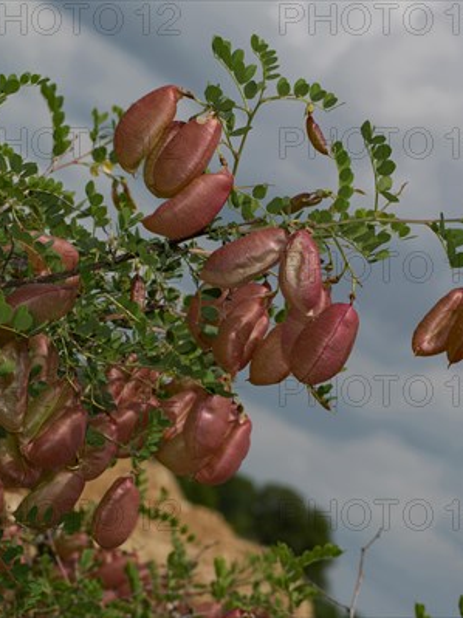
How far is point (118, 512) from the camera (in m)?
2.543
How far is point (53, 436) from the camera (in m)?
2.363
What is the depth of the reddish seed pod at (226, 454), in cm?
252.7
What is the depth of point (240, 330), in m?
2.258
